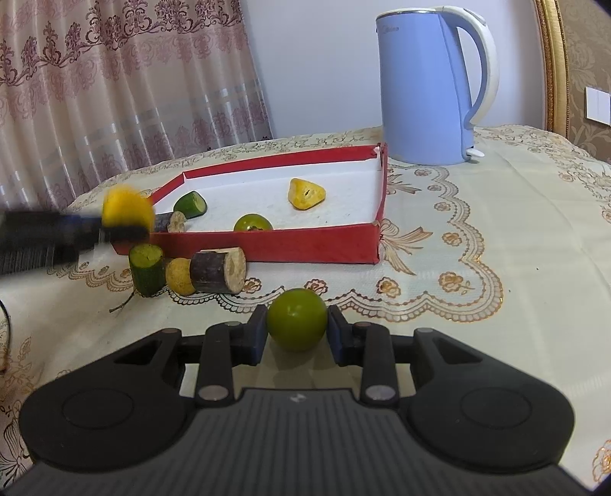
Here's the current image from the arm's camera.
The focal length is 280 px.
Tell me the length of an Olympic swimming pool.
50 metres

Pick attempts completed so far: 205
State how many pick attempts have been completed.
205 pick attempts

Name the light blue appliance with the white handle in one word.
Kettle

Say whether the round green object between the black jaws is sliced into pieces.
No, it's whole.

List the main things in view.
Kettle, red and white tray, green and yellow produce pieces, patterned tablecloth, curtain, black grippers

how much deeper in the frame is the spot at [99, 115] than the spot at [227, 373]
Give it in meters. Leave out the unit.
0.747

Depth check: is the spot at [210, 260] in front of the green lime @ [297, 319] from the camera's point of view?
No

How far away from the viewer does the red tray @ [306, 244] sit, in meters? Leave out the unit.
0.216

